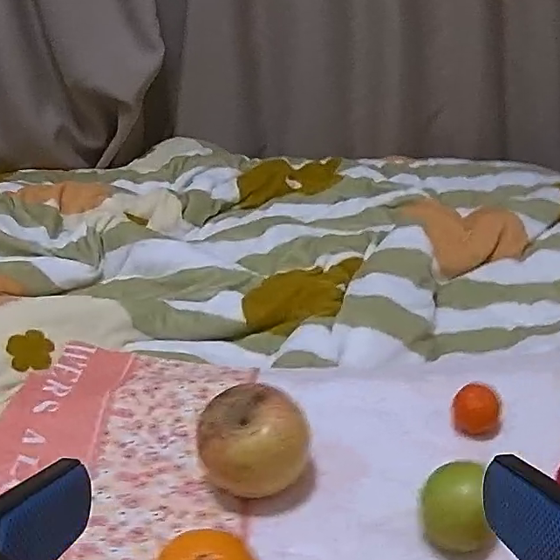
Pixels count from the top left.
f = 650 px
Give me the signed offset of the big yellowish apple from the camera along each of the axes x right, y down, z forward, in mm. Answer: [-23, 69, 380]
